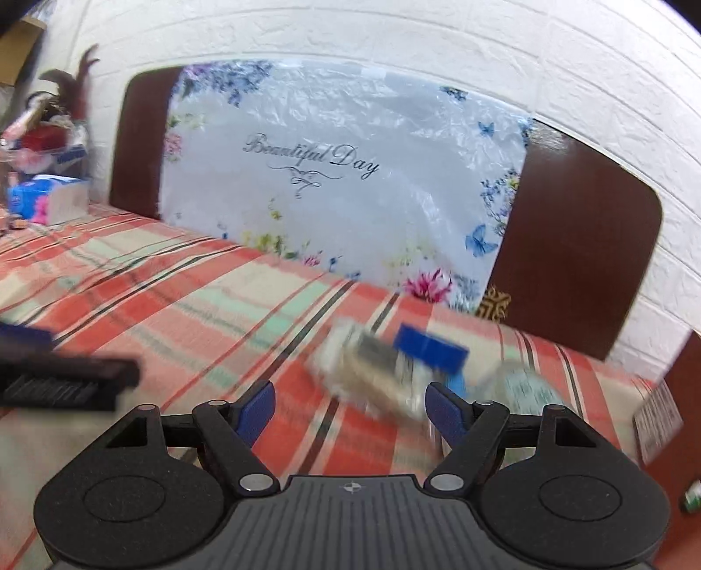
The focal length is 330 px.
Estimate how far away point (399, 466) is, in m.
0.151
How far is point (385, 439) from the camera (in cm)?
16.6
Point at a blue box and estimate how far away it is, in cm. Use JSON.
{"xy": [432, 350], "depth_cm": 20.9}
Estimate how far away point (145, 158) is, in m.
0.370
